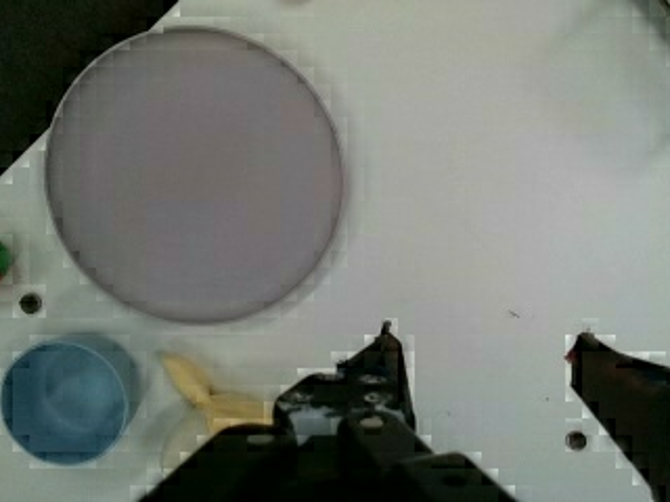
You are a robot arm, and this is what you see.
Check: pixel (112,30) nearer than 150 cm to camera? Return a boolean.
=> True
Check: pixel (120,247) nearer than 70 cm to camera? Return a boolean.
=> True
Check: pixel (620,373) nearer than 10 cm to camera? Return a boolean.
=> False
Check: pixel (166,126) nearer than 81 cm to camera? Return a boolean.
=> True
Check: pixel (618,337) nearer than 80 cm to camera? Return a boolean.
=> True
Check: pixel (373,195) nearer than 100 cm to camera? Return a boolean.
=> True
